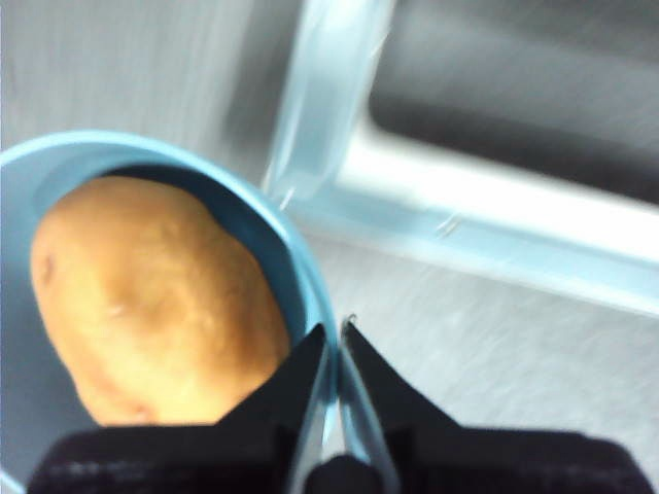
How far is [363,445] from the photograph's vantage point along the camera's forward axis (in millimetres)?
89

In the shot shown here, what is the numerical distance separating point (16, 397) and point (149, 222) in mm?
77

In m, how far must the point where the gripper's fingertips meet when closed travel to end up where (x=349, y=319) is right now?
0.128

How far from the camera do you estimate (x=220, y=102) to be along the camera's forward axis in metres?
0.244

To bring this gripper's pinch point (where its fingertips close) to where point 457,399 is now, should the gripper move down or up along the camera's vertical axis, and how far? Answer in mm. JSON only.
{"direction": "down", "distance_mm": 62}

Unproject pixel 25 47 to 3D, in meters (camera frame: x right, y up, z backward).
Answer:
(-0.166, 0.105, -0.246)

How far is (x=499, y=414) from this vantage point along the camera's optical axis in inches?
10.42

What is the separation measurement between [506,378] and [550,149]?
12.6 cm

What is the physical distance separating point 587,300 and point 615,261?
0.024 meters

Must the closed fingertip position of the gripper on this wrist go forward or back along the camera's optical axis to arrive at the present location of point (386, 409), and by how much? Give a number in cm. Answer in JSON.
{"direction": "back", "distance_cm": 4.9}

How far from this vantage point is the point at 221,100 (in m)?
0.243

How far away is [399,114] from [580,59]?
0.090m

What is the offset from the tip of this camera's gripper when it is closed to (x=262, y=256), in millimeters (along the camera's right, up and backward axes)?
(-25, 22, -18)

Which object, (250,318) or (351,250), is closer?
(250,318)

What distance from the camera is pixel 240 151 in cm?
24.8

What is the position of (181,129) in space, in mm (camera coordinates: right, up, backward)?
(-83, 62, -248)

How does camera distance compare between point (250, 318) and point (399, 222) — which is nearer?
point (250, 318)

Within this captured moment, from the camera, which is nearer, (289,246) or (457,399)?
(289,246)

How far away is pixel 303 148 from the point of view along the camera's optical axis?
0.245 m

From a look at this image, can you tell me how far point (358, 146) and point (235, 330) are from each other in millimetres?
140

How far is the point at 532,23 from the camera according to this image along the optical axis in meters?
0.224

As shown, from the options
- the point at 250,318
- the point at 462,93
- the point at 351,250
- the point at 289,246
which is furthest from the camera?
the point at 351,250

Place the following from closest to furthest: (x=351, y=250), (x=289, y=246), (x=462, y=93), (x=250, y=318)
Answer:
(x=289, y=246) → (x=250, y=318) → (x=462, y=93) → (x=351, y=250)

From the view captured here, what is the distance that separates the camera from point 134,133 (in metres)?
0.251

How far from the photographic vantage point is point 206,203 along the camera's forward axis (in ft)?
0.507

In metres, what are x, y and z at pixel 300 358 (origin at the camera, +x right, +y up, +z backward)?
(-0.009, -0.026, -0.106)

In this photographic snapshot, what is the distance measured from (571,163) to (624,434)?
15.6cm
